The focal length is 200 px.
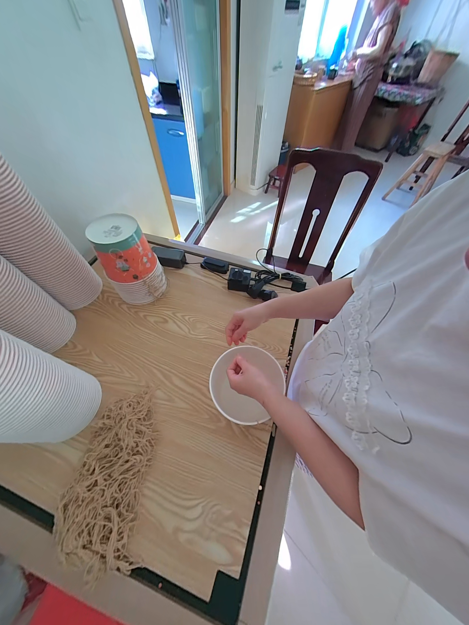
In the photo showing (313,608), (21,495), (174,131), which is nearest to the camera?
(21,495)

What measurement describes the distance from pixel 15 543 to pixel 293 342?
0.764 metres

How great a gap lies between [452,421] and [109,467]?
0.560 metres

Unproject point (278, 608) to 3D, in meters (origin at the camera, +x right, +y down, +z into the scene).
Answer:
(0.179, 1.196, 0.818)

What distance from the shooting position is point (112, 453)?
1.446 feet

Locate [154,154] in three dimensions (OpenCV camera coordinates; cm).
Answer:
(-57.7, -113.8, 145.5)

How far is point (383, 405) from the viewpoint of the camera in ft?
0.715

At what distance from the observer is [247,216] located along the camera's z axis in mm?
2294

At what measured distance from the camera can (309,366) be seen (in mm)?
413

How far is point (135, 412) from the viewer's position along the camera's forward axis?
1.571 ft

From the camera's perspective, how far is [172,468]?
0.459 m

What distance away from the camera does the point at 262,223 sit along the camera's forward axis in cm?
237.6

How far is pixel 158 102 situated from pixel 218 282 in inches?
95.06

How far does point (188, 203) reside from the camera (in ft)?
8.037

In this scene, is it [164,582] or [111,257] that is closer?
[164,582]

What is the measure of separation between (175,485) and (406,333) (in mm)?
524

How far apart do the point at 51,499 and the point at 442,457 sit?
0.658 meters

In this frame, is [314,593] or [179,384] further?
[314,593]

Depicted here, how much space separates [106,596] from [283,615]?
0.922 metres

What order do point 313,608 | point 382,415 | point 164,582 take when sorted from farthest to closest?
1. point 313,608
2. point 164,582
3. point 382,415

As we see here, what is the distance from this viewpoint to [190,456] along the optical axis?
1.551 ft

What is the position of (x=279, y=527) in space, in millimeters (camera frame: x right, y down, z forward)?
(92, 444, 419)

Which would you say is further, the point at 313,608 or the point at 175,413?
the point at 313,608
